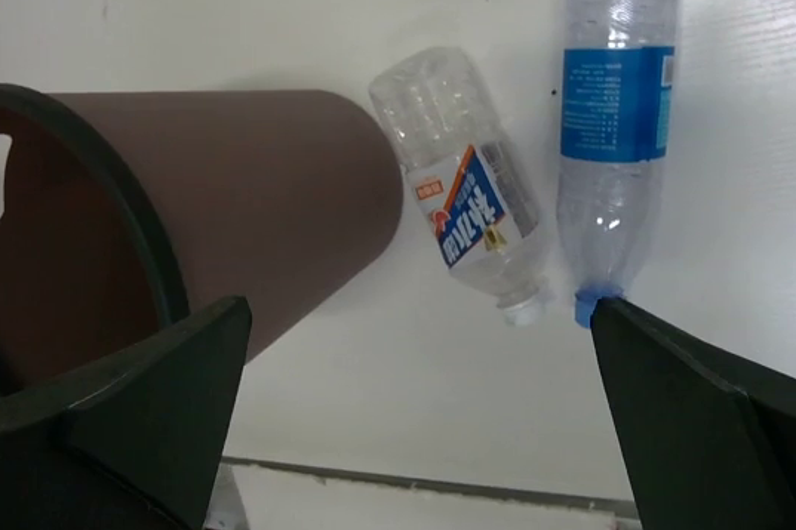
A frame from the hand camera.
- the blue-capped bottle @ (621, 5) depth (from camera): 31 centimeters
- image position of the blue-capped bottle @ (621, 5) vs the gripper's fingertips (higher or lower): higher
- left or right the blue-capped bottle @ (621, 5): right
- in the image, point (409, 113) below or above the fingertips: above
